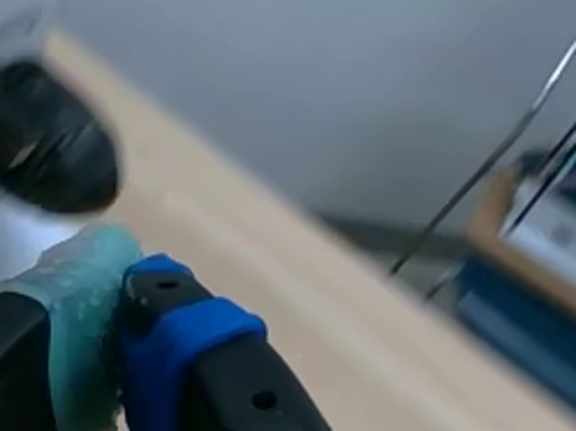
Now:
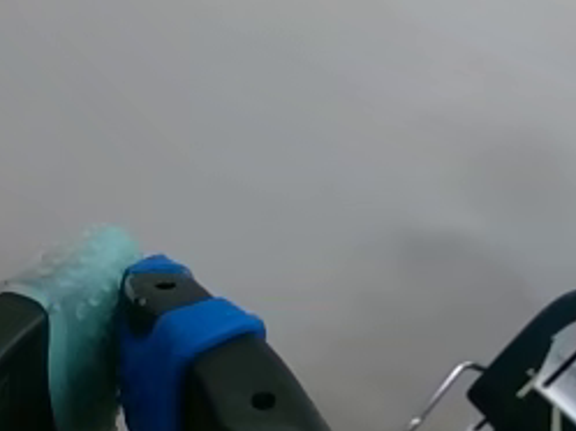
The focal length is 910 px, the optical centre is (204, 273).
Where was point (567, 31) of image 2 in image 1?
out of view
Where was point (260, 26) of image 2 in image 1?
out of view
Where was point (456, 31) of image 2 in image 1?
out of view
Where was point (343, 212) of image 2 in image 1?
out of view
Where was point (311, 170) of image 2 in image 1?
out of view
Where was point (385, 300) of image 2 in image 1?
out of view
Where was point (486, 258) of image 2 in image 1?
out of view
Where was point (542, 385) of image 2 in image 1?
out of view
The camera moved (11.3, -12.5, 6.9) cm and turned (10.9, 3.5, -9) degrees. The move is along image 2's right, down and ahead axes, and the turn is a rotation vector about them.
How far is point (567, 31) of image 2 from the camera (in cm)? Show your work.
Same point in image 1: out of view, so can't triangulate
Estimated depth ≈ 108.1 cm
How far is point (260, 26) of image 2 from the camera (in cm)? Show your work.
Same point in image 1: out of view, so can't triangulate
Estimated depth ≈ 106.7 cm
